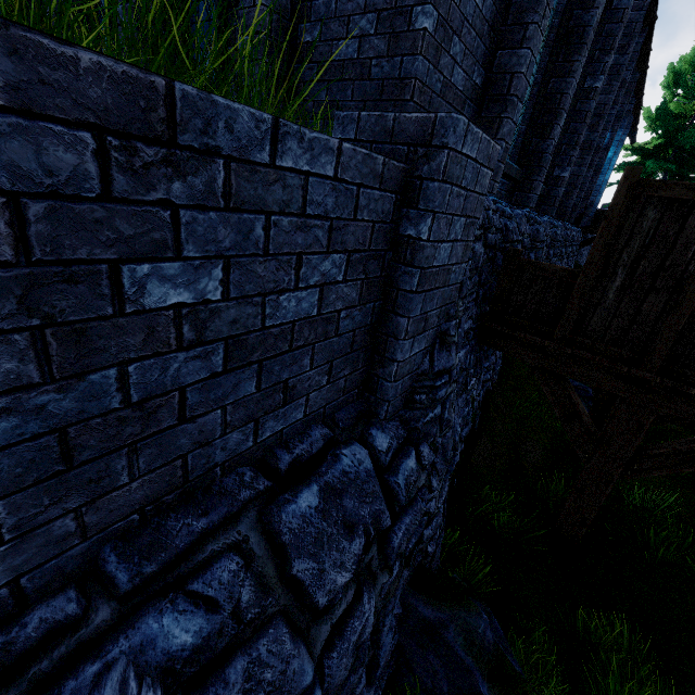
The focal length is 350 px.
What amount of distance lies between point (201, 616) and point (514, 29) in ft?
20.8

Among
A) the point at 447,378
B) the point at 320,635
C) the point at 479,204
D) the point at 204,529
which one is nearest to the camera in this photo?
the point at 204,529

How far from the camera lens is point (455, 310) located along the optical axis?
10.9ft

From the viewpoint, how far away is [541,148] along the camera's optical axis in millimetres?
6801

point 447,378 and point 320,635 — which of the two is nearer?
point 320,635

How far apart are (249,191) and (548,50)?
7.41m

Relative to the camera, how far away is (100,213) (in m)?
1.06

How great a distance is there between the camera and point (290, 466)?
2.21 meters

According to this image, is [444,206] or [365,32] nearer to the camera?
[444,206]

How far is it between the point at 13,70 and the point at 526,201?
26.6 ft

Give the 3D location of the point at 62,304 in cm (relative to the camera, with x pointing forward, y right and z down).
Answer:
(107, -88, -13)

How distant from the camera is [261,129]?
1.38 m

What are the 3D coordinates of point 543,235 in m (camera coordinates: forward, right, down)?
(8.52, 4.80, -2.75)

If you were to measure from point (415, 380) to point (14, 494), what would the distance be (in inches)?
106

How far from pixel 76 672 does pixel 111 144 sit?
1.80 metres

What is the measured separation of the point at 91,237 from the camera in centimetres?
107

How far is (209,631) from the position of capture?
150 centimetres

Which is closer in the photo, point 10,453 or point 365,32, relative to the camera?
point 10,453

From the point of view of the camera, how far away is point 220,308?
154cm

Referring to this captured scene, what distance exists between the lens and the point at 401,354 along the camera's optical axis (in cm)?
275

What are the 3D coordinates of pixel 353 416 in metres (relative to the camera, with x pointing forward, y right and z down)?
(2.81, 0.05, 0.56)

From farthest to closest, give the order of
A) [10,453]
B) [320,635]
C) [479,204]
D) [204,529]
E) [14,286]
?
[479,204]
[320,635]
[204,529]
[10,453]
[14,286]

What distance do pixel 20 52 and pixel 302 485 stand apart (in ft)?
6.90
